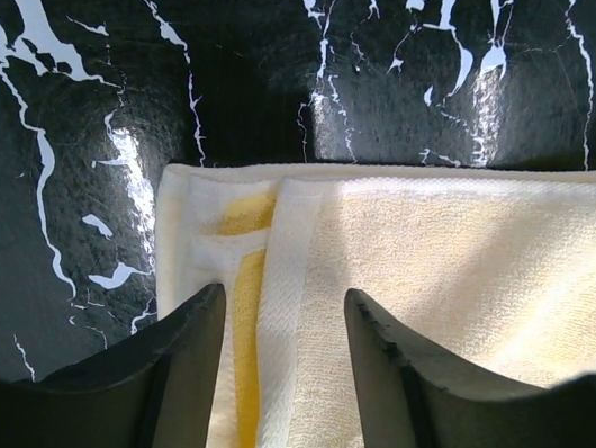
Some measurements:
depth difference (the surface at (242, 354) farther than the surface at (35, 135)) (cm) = 2.2
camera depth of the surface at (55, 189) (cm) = 14.6
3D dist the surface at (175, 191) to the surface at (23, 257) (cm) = 6.1
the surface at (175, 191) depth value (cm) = 15.0
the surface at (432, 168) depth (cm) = 15.9
